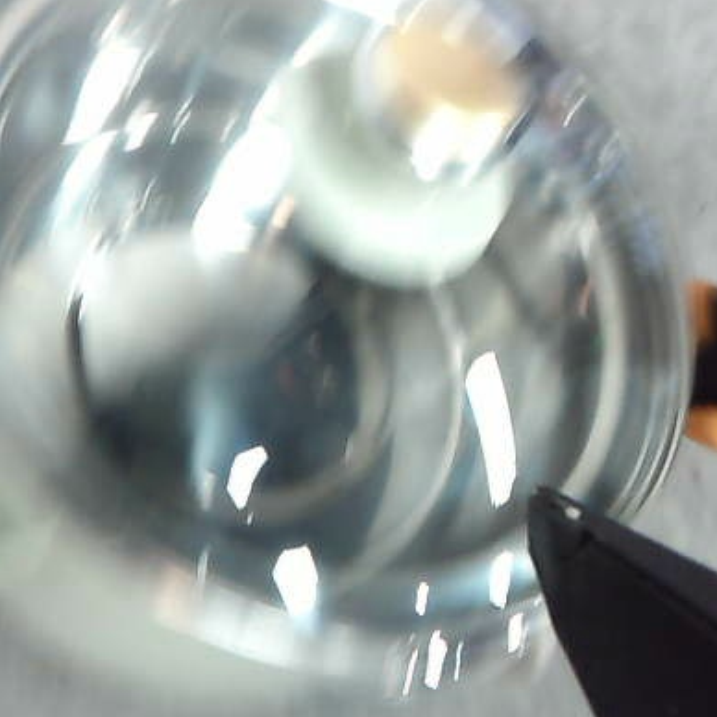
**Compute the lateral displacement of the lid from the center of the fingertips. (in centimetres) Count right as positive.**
2

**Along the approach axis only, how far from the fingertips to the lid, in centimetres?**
24

